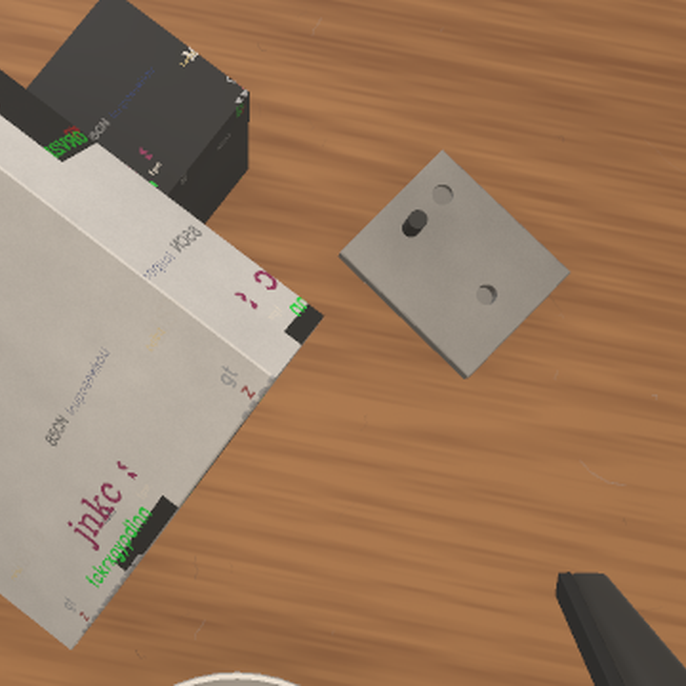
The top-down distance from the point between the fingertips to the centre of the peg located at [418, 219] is 12.2 centimeters.
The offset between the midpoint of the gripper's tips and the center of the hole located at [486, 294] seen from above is 12.4 centimeters.
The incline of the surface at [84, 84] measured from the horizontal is 0 deg.
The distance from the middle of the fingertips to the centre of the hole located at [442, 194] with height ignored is 13.9 centimeters.
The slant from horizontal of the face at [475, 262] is 0 deg.
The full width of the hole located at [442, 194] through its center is 0.8 centimeters.
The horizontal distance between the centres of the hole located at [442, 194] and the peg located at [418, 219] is 1.8 centimeters.
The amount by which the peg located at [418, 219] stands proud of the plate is 1.5 centimeters.
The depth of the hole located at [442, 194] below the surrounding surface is 0.3 centimeters.
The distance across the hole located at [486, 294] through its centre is 0.8 centimeters.
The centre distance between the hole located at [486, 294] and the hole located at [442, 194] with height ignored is 4.1 centimeters.
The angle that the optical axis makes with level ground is 82 deg.
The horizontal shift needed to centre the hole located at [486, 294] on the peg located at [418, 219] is 3.7 centimeters.
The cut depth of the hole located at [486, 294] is 0.7 centimeters.
